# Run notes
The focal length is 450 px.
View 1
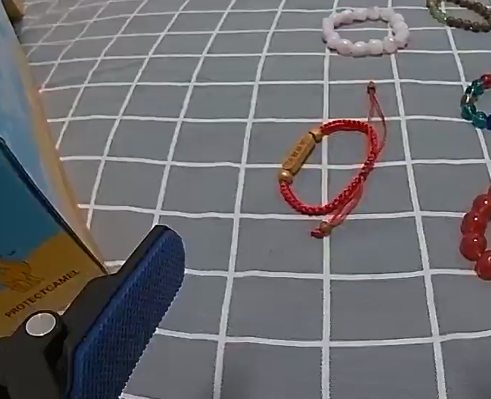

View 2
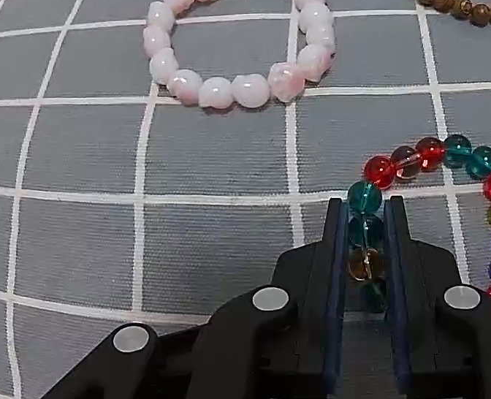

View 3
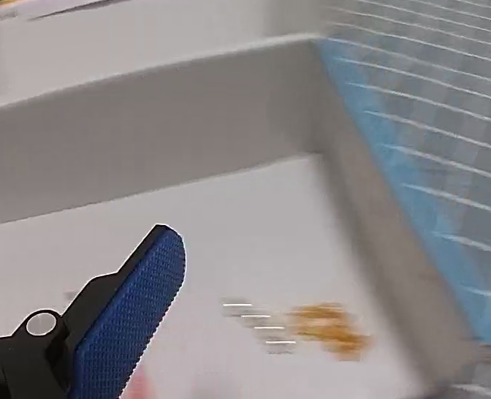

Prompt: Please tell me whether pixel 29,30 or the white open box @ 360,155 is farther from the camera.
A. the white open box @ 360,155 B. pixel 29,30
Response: B

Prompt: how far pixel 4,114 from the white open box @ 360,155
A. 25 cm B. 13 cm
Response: A

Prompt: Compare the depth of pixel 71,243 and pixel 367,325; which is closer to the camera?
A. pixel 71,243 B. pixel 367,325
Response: B

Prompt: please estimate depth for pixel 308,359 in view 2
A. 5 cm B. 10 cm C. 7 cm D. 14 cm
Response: C

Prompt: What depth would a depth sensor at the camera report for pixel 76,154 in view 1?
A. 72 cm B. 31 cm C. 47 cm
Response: B

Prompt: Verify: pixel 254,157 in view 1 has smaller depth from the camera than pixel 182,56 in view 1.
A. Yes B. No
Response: A

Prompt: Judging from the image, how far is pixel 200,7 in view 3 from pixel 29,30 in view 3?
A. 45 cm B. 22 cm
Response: B

